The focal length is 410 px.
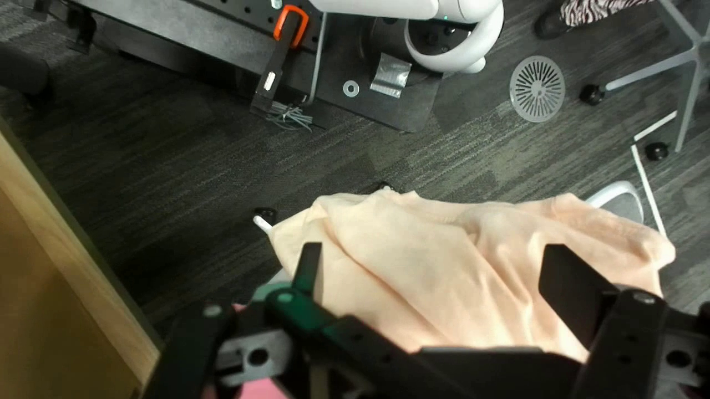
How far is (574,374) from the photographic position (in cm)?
8.7

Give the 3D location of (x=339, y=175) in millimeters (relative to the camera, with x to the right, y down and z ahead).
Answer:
(-56, -81, 1290)

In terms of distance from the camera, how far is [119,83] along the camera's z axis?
3.633 ft

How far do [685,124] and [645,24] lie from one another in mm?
409

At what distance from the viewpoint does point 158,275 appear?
1182 millimetres

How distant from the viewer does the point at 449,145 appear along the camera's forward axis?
1.380 meters

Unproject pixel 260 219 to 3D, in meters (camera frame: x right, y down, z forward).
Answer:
(-0.275, 0.050, 1.162)

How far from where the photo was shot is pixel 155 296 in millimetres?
1186

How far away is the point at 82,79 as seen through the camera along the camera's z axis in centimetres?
108.6

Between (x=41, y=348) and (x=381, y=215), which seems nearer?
(x=381, y=215)

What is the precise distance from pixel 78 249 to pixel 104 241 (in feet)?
2.496

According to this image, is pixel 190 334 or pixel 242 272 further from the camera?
pixel 242 272

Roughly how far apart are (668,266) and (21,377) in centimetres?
208.3

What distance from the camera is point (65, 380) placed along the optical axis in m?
0.390

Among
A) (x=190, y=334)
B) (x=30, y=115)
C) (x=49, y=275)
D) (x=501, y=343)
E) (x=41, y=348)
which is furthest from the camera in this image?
(x=30, y=115)

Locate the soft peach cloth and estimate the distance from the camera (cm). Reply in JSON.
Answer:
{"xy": [432, 266], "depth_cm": 23.0}

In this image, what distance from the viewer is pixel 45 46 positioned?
1.055m

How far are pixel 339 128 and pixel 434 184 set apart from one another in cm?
37.5
